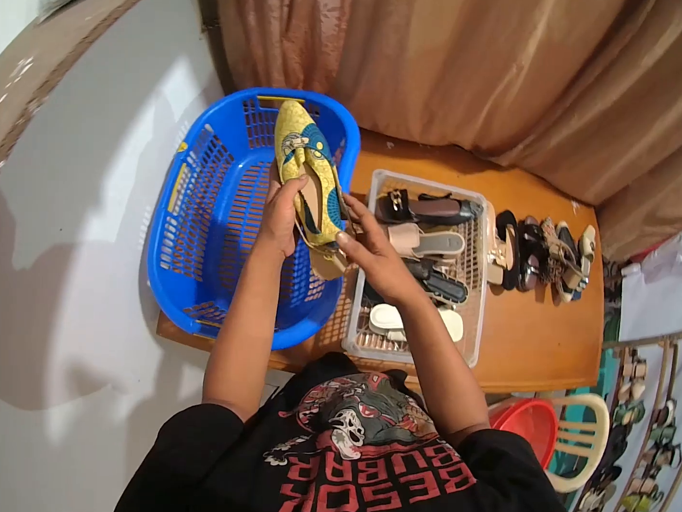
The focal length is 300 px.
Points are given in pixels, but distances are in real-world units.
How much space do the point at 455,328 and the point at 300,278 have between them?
0.411m

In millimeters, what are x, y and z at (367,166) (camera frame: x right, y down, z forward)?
(87, -281, 906)

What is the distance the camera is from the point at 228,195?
0.780 m

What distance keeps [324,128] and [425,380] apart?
599mm

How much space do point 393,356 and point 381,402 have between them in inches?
9.82

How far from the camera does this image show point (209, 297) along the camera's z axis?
687 millimetres

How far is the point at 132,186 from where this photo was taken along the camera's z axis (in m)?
0.515

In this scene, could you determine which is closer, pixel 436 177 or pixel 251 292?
pixel 251 292

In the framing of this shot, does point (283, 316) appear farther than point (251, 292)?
Yes

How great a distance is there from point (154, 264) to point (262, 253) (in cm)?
29.8

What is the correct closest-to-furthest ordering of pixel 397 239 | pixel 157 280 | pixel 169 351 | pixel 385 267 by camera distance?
pixel 385 267, pixel 157 280, pixel 397 239, pixel 169 351

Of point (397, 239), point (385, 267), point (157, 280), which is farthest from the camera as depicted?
point (397, 239)

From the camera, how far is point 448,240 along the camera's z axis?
0.691 m

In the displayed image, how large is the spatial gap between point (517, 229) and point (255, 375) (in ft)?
2.800

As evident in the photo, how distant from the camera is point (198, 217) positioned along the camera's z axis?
691 mm

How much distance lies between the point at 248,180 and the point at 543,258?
96.3 cm

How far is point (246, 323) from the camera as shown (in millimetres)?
380

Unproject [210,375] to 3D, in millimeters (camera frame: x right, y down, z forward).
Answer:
(-181, 171, 366)

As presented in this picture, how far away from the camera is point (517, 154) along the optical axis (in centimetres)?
80.0

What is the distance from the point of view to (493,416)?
2.827 ft

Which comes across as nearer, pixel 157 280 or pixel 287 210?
pixel 287 210

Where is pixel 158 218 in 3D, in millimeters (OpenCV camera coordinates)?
(-381, -78, 533)

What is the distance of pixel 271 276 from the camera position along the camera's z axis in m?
0.398
